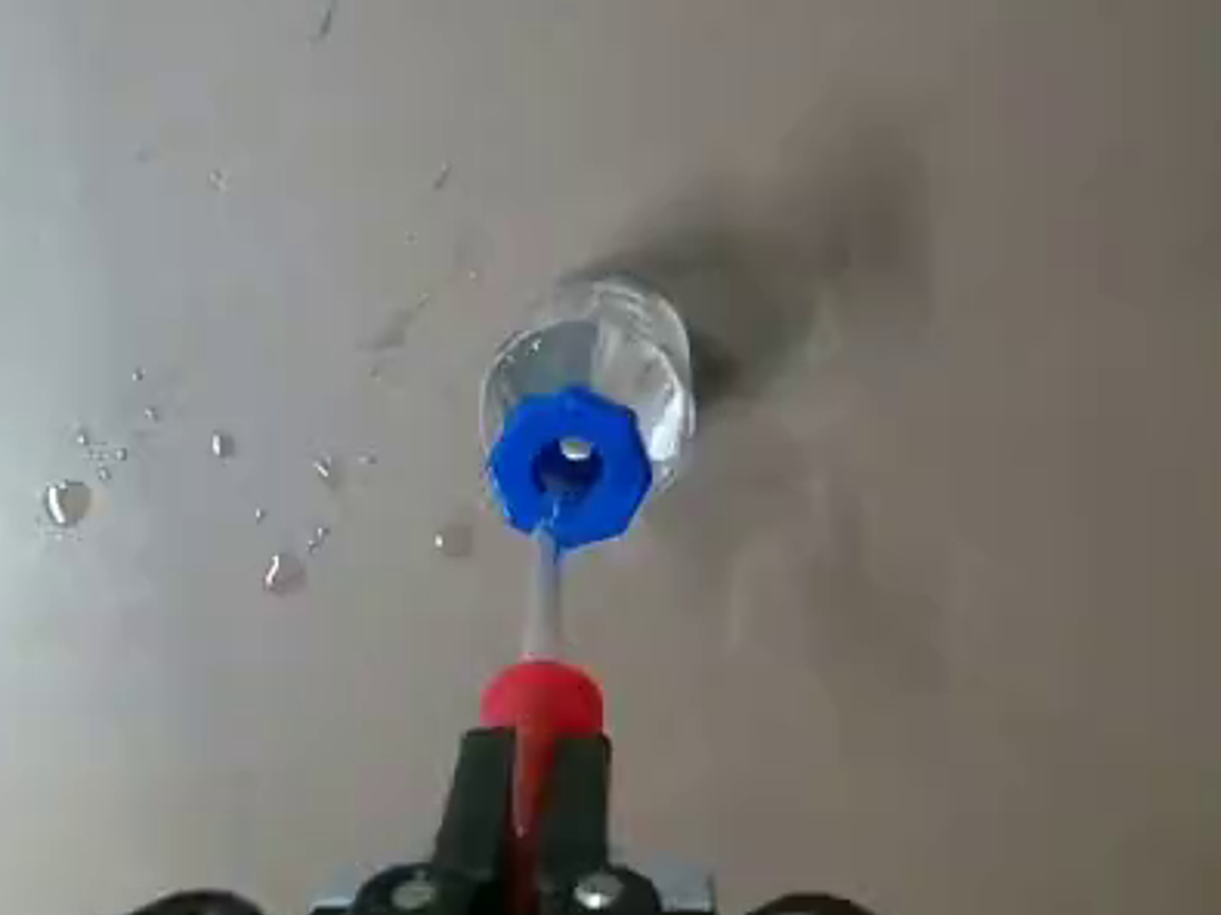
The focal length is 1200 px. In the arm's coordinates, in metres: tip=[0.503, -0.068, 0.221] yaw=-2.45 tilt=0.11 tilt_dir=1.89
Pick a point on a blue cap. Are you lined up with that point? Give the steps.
Blue cap: at (591, 493)
Going straight down, the gripper lands at: (589, 509)
Offset right in the image ≈ 0.000 m
Offset up in the image ≈ 0.004 m
Image right, in the arm's axes = (cos(yaw), sin(yaw)) = (cos(-2.45), sin(-2.45)) = (-0.770, -0.638)
Image up, in the arm's axes = (-sin(yaw), cos(yaw)) = (0.638, -0.770)
Move = offset right · image right + offset up · image up = 0.000 · (-0.770, -0.638) + 0.004 · (0.638, -0.770) = (0.003, -0.003) m
New position = tip + move = (0.503, -0.068) + (0.003, -0.003) = (0.506, -0.071) m
Distance to move = √(0.003² + (-0.003)²) = 0.004 m
Lined up (within 0.02 m)? 0.004 < 0.02, so yes
